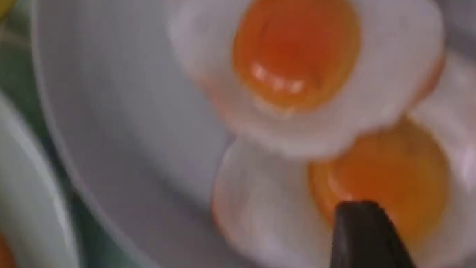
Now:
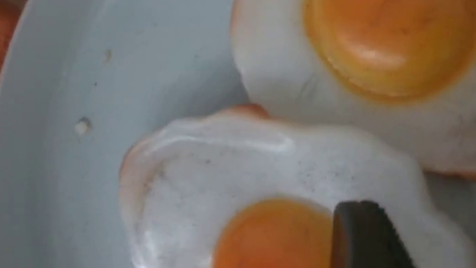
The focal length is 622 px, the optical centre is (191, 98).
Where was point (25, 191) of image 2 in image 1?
out of view
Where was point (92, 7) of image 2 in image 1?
out of view
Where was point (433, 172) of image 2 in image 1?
out of view
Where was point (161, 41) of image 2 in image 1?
out of view
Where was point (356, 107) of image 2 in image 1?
out of view
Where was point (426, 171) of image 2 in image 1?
out of view
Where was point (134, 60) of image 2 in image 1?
out of view
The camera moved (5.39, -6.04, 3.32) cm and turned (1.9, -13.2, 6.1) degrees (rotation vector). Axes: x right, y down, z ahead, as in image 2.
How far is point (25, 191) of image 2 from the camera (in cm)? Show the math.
Same point in image 1: out of view, so can't triangulate
Depth by eye ≈ 18.7 cm
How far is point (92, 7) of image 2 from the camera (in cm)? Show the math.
Same point in image 1: out of view, so can't triangulate
Depth by eye ≈ 18.0 cm
